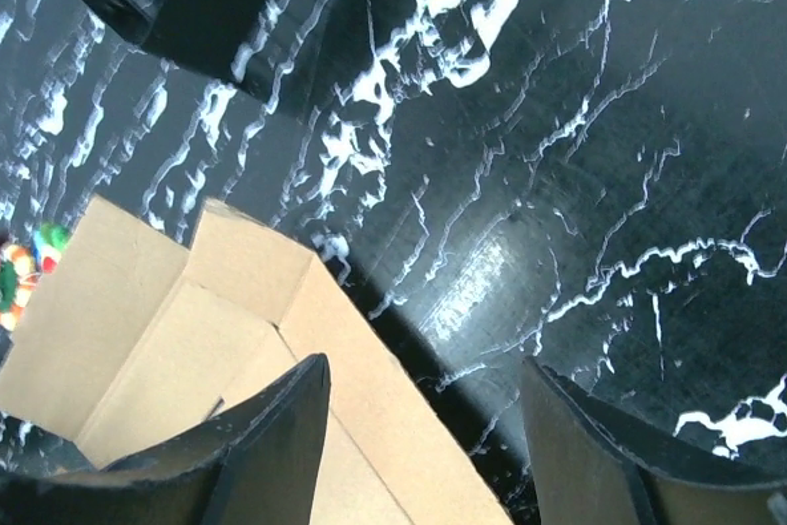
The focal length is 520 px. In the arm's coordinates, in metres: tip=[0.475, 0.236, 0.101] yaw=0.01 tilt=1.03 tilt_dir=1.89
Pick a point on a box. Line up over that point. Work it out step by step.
Box: at (150, 318)
Where the gripper would land: (514, 356)
Offset right in the picture ≈ -0.200 m
Offset up in the picture ≈ 0.021 m
Picture right, in the arm's axes = (cos(yaw), sin(yaw)) = (cos(0.01), sin(0.01)) = (1.000, 0.010)
Picture up, in the arm's axes = (-sin(yaw), cos(yaw)) = (-0.010, 1.000)
Move = offset right · picture right + offset up · picture up = -0.200 · (1.000, 0.010) + 0.021 · (-0.010, 1.000) = (-0.200, 0.019) m
Target = tip + move = (0.475, 0.236) + (-0.200, 0.019) = (0.275, 0.255) m
Length of the move = √((-0.200)² + 0.019²) = 0.201 m
Lined up before moving (within 0.02 m)? 0.201 ≥ 0.02, so no
